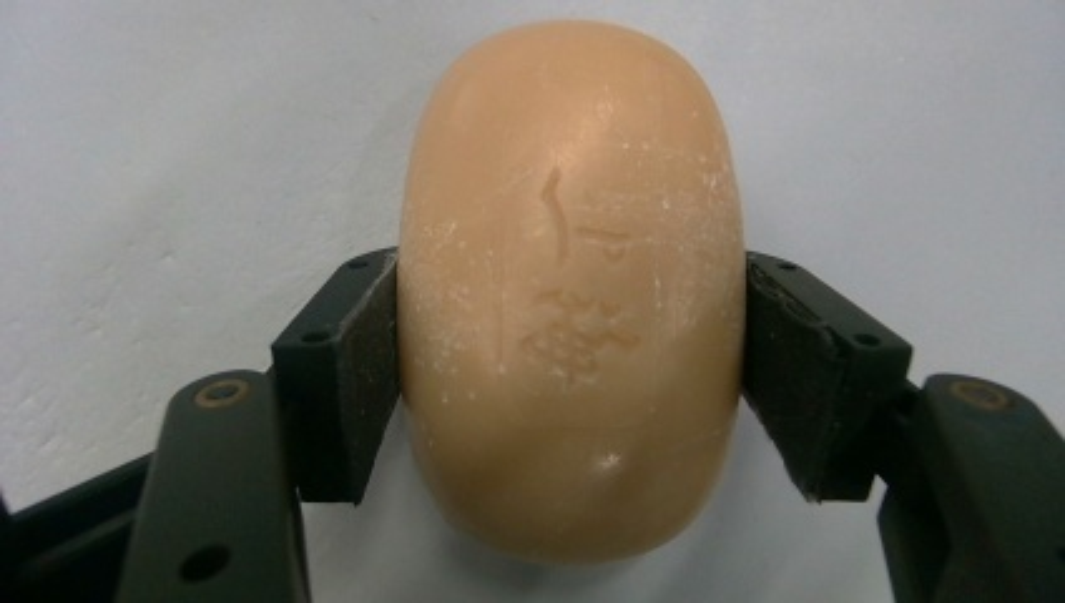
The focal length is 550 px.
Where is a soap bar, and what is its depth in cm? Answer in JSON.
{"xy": [571, 270], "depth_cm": 7.8}
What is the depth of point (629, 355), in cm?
7.9
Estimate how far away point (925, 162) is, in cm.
11.5
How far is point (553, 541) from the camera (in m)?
0.083
